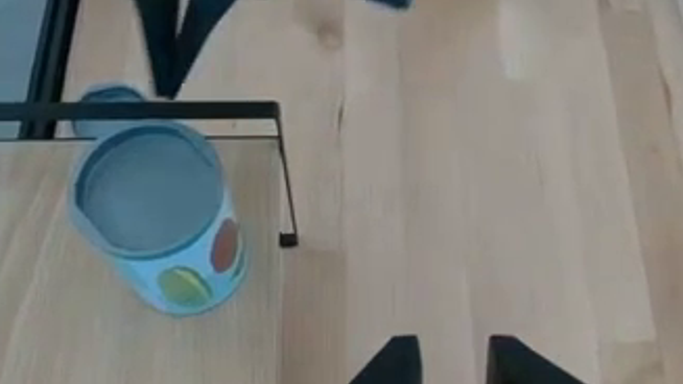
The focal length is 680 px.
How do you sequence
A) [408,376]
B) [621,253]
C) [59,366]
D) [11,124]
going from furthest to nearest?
[621,253] > [11,124] > [59,366] > [408,376]

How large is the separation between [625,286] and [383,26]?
0.309m

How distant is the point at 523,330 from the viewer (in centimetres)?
49.5

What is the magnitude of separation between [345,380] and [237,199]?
0.573ft

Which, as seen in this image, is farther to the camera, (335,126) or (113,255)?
(335,126)

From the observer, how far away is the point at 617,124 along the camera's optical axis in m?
0.580

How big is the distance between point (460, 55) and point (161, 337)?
386 mm

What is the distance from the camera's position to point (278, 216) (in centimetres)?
37.5

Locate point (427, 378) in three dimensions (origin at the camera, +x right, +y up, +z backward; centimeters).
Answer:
(6.2, -13.5, -47.8)

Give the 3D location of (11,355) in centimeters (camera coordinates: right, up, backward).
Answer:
(-16.3, -8.1, -33.7)

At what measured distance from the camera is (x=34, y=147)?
39.3 centimetres

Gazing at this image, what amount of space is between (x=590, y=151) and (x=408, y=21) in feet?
0.655

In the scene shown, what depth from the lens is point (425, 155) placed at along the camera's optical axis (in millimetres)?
564

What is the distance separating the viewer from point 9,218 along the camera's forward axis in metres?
0.373

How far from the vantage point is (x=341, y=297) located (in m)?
0.507

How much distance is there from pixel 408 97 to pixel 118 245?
35.7 cm

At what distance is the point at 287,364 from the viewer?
1.587 ft

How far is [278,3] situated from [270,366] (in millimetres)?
396

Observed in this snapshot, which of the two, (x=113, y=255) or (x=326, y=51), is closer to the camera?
(x=113, y=255)

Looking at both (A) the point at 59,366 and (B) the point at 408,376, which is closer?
(B) the point at 408,376

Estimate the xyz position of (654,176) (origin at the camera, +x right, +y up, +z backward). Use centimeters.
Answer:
(26.3, 1.3, -55.6)

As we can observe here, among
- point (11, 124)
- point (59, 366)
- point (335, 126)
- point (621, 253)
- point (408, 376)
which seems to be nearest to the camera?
point (408, 376)

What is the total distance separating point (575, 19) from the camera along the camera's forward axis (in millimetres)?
632
